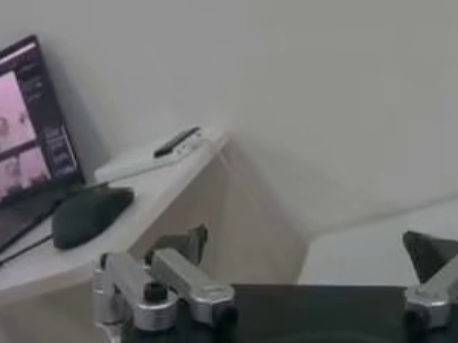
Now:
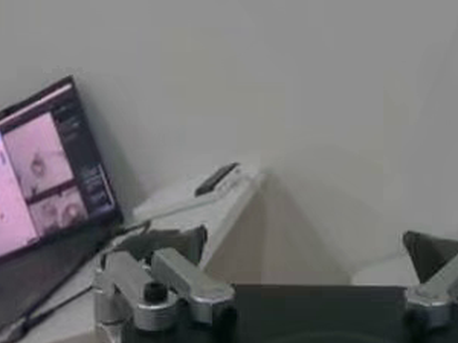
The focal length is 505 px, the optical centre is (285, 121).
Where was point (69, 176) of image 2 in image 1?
[32, 136]
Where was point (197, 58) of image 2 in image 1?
[162, 20]
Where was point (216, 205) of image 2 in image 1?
[174, 167]
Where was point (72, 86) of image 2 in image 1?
[36, 45]
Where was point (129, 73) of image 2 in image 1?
[93, 34]
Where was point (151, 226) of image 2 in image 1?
[109, 187]
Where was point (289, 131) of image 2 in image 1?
[252, 97]
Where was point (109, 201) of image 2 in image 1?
[71, 163]
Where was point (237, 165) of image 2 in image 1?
[198, 129]
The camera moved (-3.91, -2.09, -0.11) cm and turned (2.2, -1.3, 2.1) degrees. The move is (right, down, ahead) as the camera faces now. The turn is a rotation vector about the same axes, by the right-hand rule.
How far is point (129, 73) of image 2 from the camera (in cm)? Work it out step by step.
Same point in image 1: (93, 34)
Lens distortion: small
Corrected for the turn = (93, 34) rotated by (-2.2, 1.3, -2.1) degrees = (104, 61)
Parallax in x = 104 - 129 = -25 px
Pixels from centre = 104 - 285 = -181 px
Depth = (focal length * move right - pixels from centre * move ahead) / parallax = (505 * (-3.91) - (-181) * (-0.11)) / (-25) = (-1974.55 - 19.91) / (-25) = -1994.46 / (-25) = 79.8 cm
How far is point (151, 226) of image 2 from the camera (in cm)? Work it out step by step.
Same point in image 1: (109, 187)
Lens distortion: small
Corrected for the turn = (109, 187) rotated by (-2.2, 1.3, -2.1) degrees = (124, 212)
Parallax in x = 124 - 151 = -27 px
Pixels from centre = 124 - 285 = -161 px
Depth = (focal length * move right - pixels from centre * move ahead) / parallax = (505 * (-3.91) - (-161) * (-0.11)) / (-27) = (-1974.55 - 17.71) / (-27) = -1992.26 / (-27) = 73.8 cm
